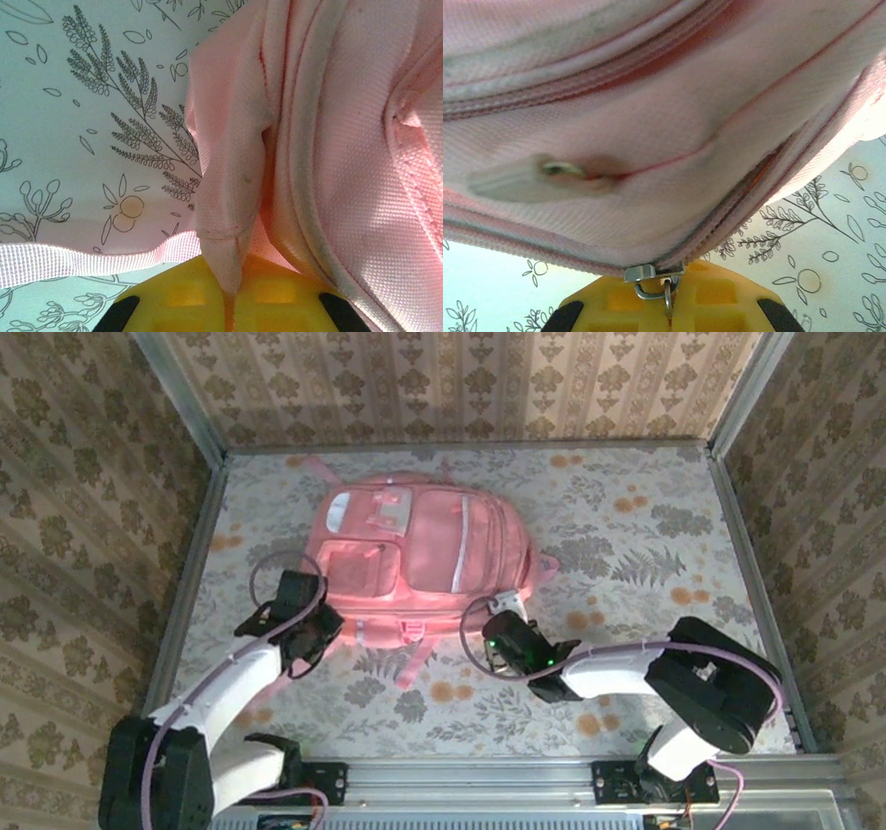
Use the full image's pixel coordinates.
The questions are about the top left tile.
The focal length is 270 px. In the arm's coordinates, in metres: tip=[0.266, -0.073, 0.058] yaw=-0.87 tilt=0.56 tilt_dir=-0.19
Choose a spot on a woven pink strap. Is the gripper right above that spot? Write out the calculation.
Woven pink strap: pixel (83, 259)
Spot straight below the gripper: (187, 225)
Gap right in the image: about -0.048 m
Gap up in the image: about -0.008 m
Image right, in the arm's axes = (cos(yaw), sin(yaw)) = (cos(-0.87), sin(-0.87)) = (0.645, -0.764)
Image up, in the arm's axes = (-sin(yaw), cos(yaw)) = (0.764, 0.645)
Move = gap right * image right + gap up * image up = -0.048 * (0.645, -0.764) + (-0.008) * (0.764, 0.645) = (-0.037, 0.032) m
Target = tip + move = (0.266, -0.073) + (-0.037, 0.032) = (0.229, -0.041) m
Distance to move = sqrt((-0.037)^2 + 0.032^2) = 0.049 m
Lined up (within 0.02 m)? 0.049 >= 0.02, so no
